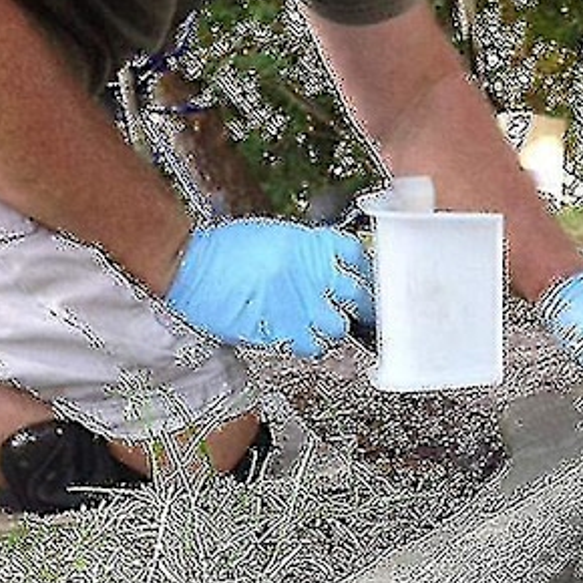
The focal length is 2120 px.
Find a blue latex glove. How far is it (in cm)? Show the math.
Pixel: (274, 284)
Edges: (175, 278), (370, 292)
Apparent size = sqrt((370 - 175)^2 + (292 - 278)^2) = 196 px
Physical size ≈ 17.3 cm
Distance from the camera = focal length * physical size / apparent size = 2120 * 17.3 / 196 = 187.1 cm
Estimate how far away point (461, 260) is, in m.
1.752
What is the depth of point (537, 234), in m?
2.137
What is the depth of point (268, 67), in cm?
478.8
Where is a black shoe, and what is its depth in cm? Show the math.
Pixel: (81, 469)
Edges: (3, 473), (268, 453)
Apparent size = sqrt((268 - 3)^2 + (473 - 453)^2) = 266 px
Physical size ≈ 25.0 cm
Distance from the camera = focal length * physical size / apparent size = 2120 * 25.0 / 266 = 199.2 cm
